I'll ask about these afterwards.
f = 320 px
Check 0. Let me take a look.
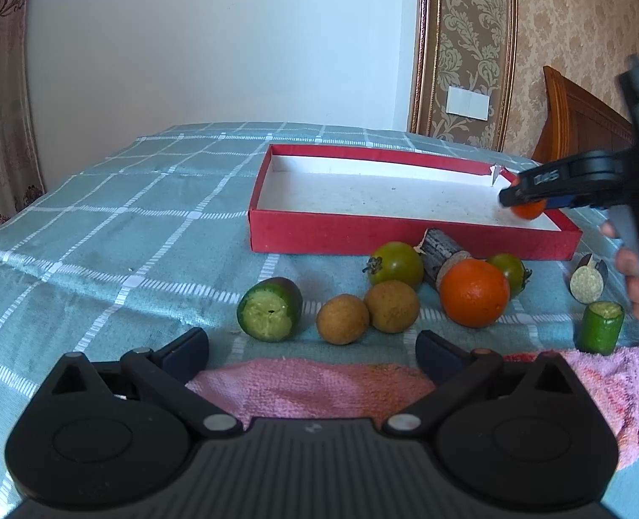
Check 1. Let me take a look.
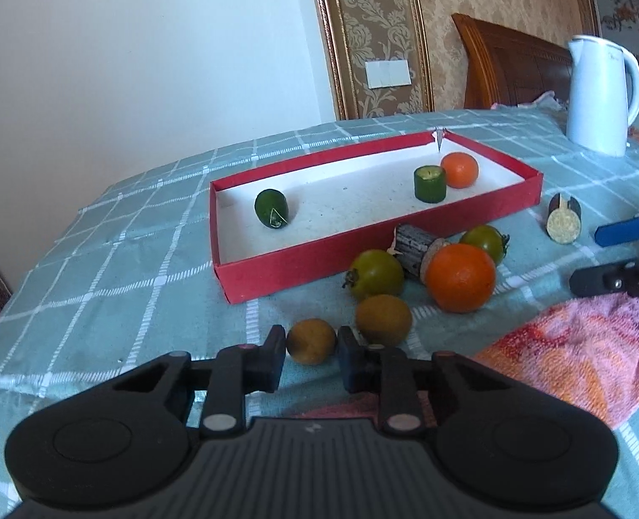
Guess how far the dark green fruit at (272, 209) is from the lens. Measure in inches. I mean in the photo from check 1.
10.8
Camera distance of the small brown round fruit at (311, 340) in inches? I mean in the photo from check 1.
5.7
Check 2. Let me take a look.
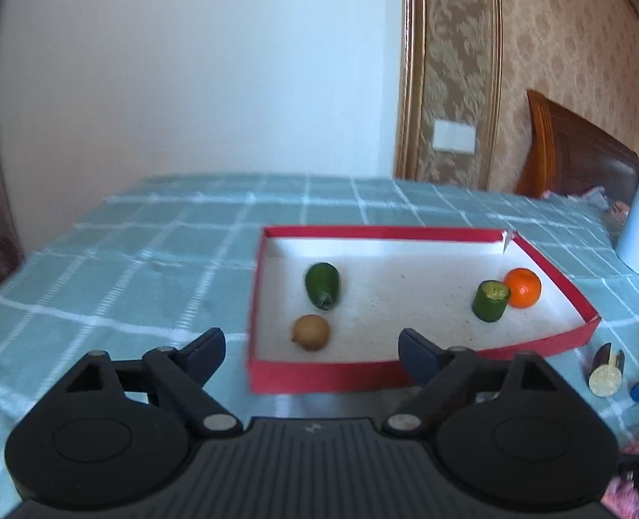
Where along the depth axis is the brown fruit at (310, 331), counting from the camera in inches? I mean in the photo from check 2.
8.1
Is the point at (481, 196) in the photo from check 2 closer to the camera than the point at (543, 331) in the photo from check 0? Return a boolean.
false
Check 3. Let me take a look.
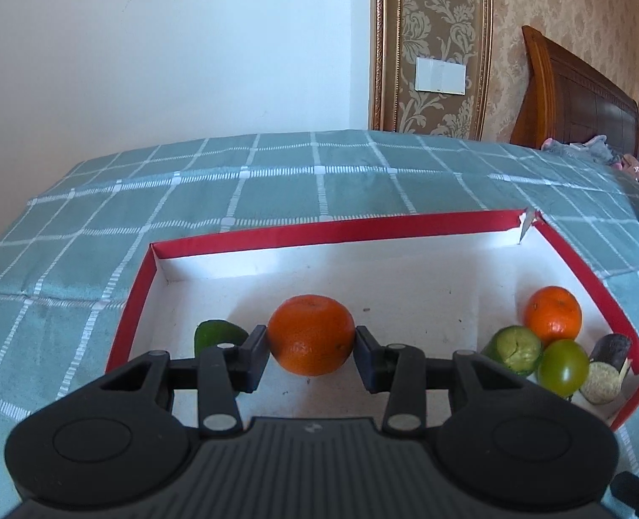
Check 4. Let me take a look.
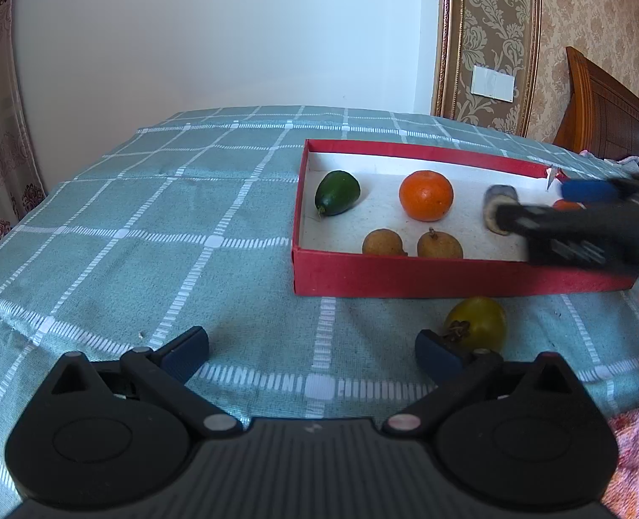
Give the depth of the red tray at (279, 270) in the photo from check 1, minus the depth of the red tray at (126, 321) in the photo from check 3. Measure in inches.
2.4
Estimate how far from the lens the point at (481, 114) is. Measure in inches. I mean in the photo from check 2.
33.0
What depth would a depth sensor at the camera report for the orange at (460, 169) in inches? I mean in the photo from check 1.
11.4
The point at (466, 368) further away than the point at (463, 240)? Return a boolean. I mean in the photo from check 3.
false
